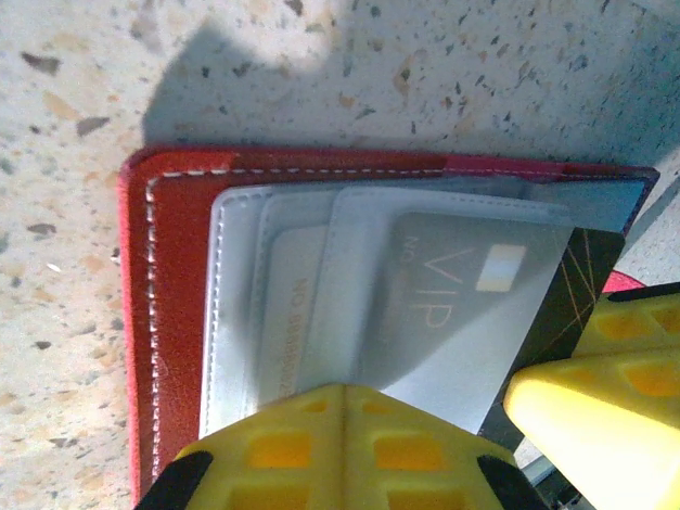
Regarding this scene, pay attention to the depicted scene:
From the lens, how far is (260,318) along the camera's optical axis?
0.235ft

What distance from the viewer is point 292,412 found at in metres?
0.08

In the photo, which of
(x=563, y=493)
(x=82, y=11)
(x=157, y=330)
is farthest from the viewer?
(x=563, y=493)

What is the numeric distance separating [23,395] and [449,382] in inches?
3.36

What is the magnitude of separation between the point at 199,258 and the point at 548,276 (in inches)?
2.89

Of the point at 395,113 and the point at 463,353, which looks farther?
the point at 463,353

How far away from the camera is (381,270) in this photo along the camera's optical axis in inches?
3.17

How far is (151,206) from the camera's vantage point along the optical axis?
0.06 meters

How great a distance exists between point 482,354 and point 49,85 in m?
0.10

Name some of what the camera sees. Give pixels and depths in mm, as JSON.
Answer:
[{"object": "grey credit card", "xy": [459, 303], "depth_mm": 91}]

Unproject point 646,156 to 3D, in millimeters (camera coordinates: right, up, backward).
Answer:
(105, 34, -144)

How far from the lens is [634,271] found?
0.660 ft

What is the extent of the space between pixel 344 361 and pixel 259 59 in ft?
0.19

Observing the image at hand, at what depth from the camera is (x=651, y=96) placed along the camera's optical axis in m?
0.12

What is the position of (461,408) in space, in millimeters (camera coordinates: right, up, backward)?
(32, -40, -111)

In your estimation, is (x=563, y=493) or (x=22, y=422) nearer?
(x=22, y=422)

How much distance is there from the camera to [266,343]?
0.244ft

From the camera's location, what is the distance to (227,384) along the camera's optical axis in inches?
2.96
